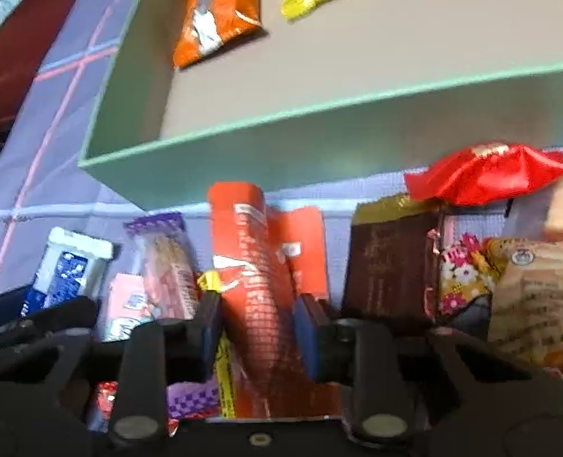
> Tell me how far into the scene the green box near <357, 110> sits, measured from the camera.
Around 0.150 m.
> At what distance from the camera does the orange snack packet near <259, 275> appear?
Looks like 0.141 m.
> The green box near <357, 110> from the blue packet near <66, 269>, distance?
0.182 m or so.
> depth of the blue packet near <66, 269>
Around 0.223 m.
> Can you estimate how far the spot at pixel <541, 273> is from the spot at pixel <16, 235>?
Around 0.335 m.
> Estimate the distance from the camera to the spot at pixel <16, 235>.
Its depth is about 0.286 m.
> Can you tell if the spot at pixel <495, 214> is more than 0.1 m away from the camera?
yep
